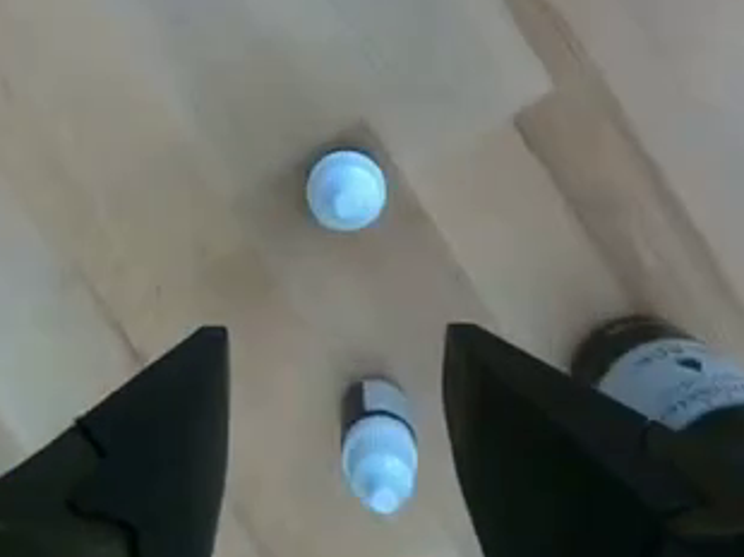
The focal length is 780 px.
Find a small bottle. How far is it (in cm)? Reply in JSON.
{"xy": [375, 406], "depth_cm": 20.1}
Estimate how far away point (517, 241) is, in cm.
20.5
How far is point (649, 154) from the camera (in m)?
0.198
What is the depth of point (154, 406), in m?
0.078
